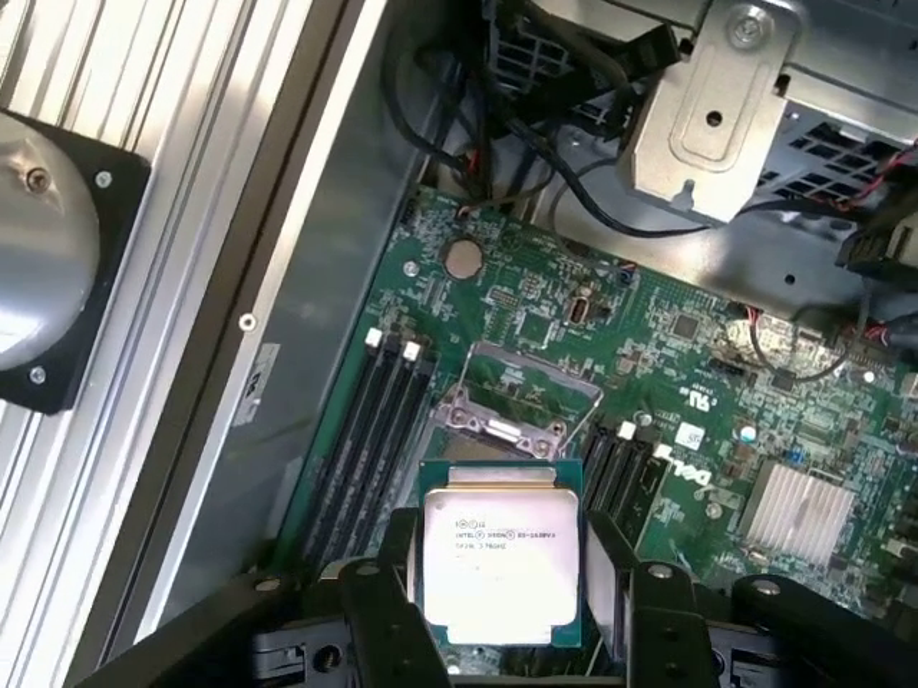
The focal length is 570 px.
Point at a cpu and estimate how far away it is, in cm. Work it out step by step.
Pixel: (502, 552)
Opposite edges: (496, 462), (496, 645)
Span in the image = 645 − 462 = 183 px
Actual span ≈ 4.4 cm
Distance = focal length × actual span ÷ span in the image = 570 × 4.4 ÷ 183 = 13.7 cm
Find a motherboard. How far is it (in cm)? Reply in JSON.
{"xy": [676, 359], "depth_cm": 29.7}
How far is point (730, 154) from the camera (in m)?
0.214
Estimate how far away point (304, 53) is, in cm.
14.9
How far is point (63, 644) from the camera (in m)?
0.338
